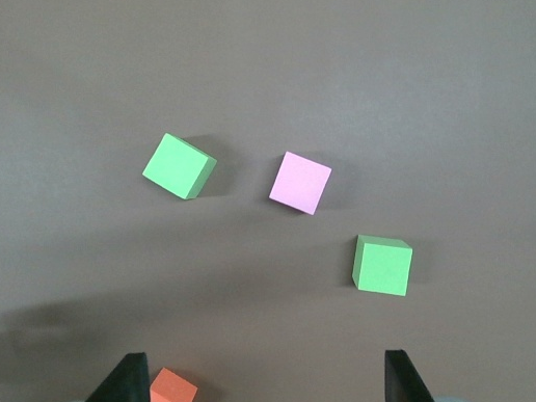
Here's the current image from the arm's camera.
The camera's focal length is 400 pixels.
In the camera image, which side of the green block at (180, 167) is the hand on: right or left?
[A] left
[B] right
B
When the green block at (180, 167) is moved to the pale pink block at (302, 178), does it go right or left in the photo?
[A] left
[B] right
B
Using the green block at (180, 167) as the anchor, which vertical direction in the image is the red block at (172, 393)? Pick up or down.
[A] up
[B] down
B
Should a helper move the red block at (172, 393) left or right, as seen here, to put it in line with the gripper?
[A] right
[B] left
A
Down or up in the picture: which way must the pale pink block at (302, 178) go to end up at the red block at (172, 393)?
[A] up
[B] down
B
